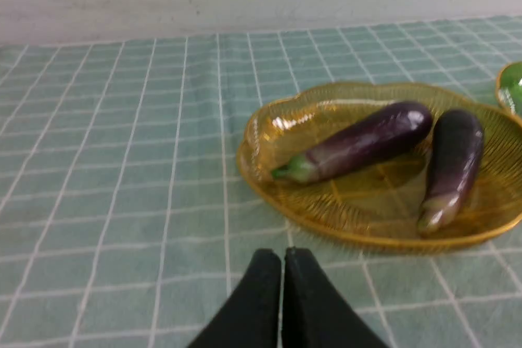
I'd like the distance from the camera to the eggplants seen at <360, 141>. Estimated at 407 millimetres.
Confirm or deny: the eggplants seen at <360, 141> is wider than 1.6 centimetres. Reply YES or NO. YES
